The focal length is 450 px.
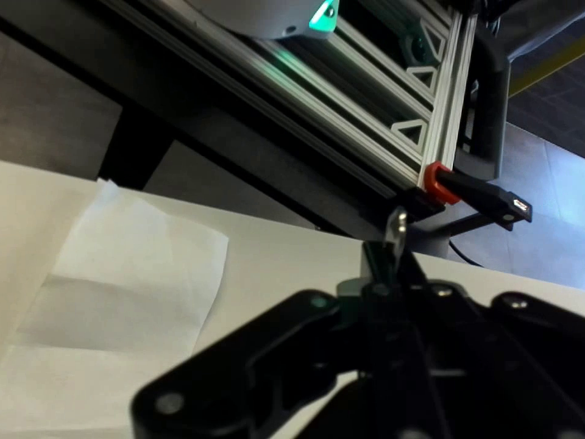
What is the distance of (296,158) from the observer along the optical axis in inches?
14.95

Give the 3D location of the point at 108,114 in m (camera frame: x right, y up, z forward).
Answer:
(-0.501, 0.284, 1.230)

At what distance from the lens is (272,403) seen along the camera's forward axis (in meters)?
0.104

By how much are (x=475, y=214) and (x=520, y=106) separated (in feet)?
7.452

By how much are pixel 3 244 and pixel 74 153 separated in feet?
3.429

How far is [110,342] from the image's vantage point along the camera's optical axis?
22.0cm

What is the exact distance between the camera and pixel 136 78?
324 millimetres

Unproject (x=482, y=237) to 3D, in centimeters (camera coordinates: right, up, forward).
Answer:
(79.3, -7.5, 184.5)

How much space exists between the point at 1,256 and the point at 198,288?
93 millimetres

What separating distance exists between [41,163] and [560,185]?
2.352 m

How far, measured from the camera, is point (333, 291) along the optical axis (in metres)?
0.297

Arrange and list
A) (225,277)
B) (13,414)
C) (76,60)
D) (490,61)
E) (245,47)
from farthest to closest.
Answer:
1. (490,61)
2. (245,47)
3. (76,60)
4. (225,277)
5. (13,414)

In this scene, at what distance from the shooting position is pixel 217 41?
0.322 metres

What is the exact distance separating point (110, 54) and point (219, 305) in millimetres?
196

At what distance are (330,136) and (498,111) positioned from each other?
0.835 ft

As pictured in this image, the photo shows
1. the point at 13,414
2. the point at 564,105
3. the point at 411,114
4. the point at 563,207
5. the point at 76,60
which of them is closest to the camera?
the point at 13,414

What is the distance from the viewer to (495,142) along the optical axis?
0.480 m

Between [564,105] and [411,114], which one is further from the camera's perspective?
[564,105]

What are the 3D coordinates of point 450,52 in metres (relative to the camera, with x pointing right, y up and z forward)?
(0.170, 0.180, 0.479)

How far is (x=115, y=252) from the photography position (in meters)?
0.226

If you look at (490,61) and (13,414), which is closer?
(13,414)

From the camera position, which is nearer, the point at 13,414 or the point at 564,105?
the point at 13,414

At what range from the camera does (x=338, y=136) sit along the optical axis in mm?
363
